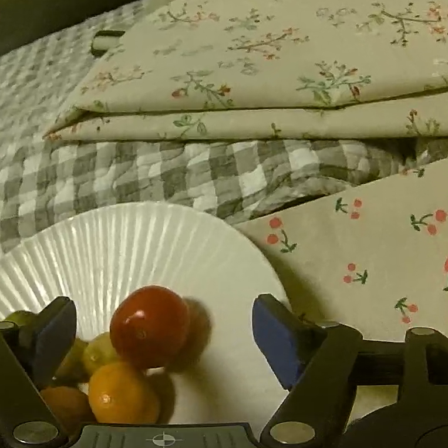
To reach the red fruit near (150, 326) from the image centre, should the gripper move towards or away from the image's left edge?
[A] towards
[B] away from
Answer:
[A]
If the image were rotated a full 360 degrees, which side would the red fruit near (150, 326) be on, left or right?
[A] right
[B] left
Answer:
[B]
